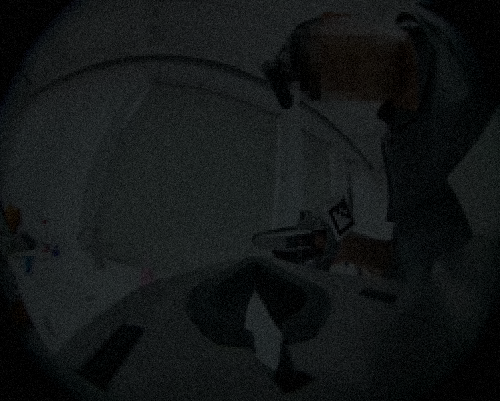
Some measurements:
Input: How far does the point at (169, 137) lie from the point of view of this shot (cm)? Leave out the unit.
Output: 80.1
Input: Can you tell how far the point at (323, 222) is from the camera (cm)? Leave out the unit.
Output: 20.2
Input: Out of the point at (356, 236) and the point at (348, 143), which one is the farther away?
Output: point at (348, 143)
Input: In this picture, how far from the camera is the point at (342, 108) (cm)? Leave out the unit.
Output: 118.7
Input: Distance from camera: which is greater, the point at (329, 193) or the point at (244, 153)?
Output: point at (329, 193)
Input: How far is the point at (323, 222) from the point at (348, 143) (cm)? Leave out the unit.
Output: 246.8
